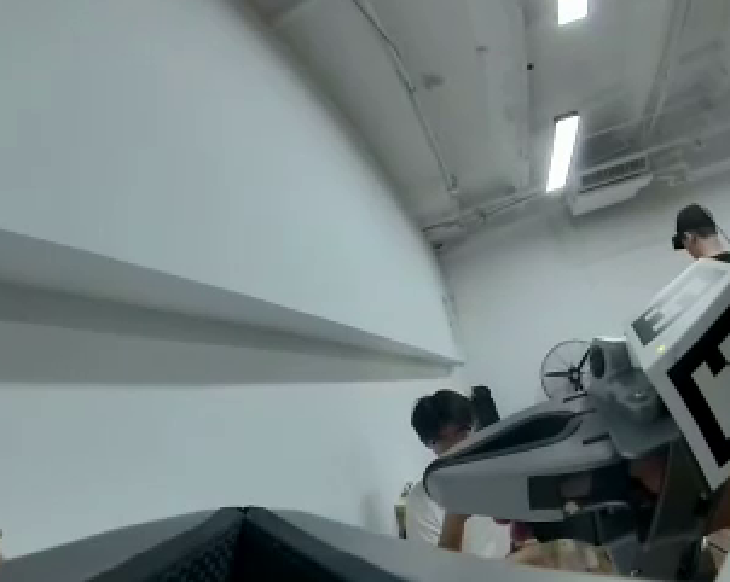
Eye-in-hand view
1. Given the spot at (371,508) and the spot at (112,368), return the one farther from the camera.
The spot at (371,508).
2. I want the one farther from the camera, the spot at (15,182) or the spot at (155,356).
The spot at (155,356).
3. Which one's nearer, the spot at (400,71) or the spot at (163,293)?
The spot at (163,293).
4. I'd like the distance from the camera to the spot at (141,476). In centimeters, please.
48.4 cm.
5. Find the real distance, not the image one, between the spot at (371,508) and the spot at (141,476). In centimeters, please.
106.9 cm.
